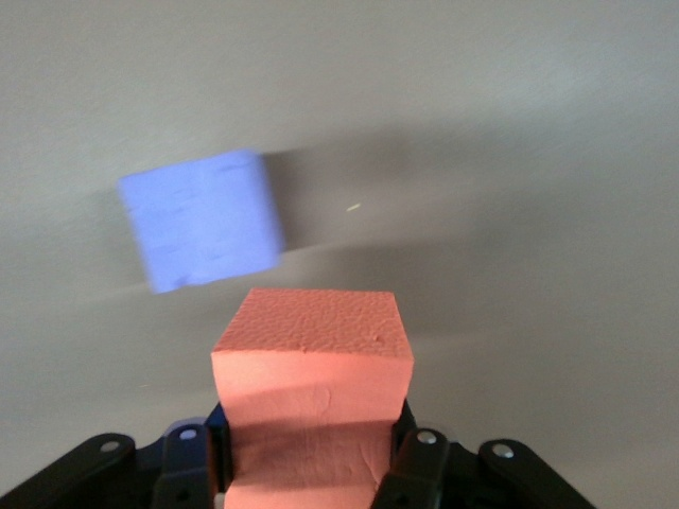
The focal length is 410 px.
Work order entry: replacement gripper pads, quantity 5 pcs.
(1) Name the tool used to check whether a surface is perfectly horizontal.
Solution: A spirit level
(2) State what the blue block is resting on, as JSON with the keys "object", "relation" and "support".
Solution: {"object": "blue block", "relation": "on", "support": "grey surface"}
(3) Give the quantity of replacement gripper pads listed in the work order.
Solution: 5 pcs
(4) Find out if the purple-blue cube at (199, 220) is farther than 30 cm from the camera
Return a boolean.
Solution: false
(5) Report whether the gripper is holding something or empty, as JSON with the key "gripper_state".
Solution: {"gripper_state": "holding something"}
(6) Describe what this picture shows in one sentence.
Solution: A black gripper holds an orange-pink block above a plain grey surface, with a blue block lying nearby.
(7) From the purple-blue cube at (199, 220), how far is the orange block at (312, 355)?
Solution: approx. 11.0 cm
